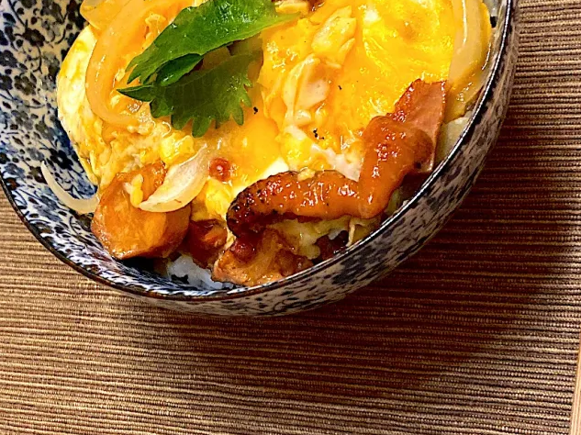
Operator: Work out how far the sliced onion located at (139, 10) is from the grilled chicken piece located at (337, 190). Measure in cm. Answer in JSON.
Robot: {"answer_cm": 8.1}
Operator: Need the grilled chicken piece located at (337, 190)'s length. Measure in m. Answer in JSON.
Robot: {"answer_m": 0.055}
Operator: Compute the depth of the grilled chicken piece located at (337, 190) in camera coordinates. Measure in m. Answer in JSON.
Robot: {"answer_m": 0.300}
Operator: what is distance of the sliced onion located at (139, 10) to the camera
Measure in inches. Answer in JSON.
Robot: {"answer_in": 13.5}
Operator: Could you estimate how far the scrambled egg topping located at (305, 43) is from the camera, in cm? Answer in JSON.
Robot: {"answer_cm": 32.2}
